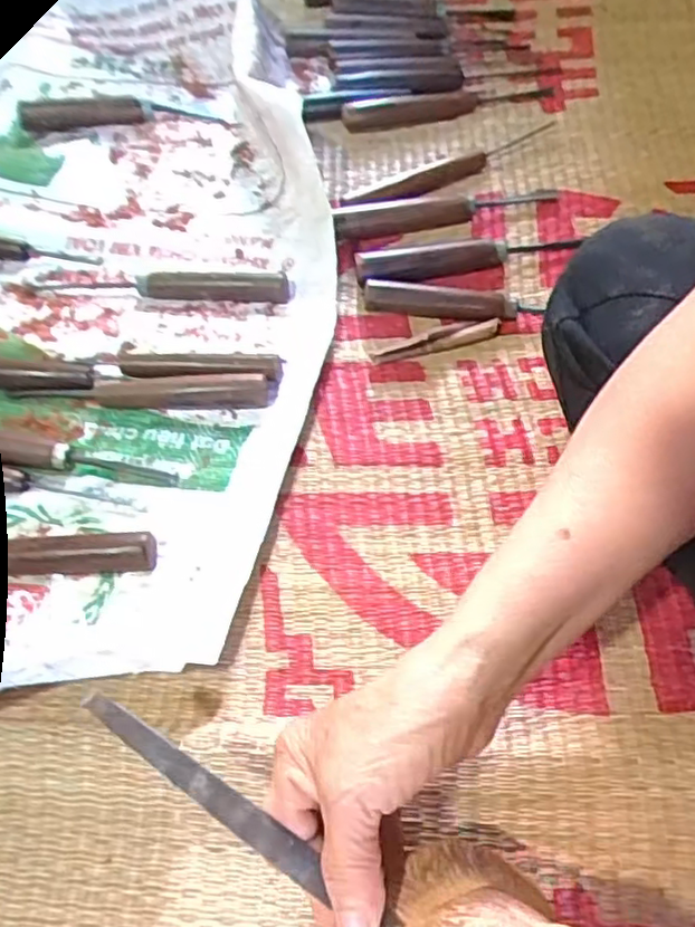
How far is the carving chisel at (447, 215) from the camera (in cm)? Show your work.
Edges: (333, 226), (559, 197)
Physical size: about 16.9 cm
Size in pixels = sqrt((559 - 333)^2 + (226 - 197)^2) = 228 px
Focal length: about 740 px
Distance = focal length * physical size / size in pixels = 740 * 16.9 / 228 = 54.9 cm
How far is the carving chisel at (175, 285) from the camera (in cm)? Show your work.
Edges: (27, 287), (290, 287)
Physical size: about 18.5 cm
Size in pixels = 290 - 27 = 263 px
Distance = focal length * physical size / size in pixels = 740 * 18.5 / 263 = 52.1 cm
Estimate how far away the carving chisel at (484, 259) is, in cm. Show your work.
Edges: (355, 270), (580, 245)
Physical size: about 16.3 cm
Size in pixels = sqrt((580 - 355)^2 + (270 - 245)^2) = 226 px
Distance = focal length * physical size / size in pixels = 740 * 16.3 / 226 = 53.4 cm
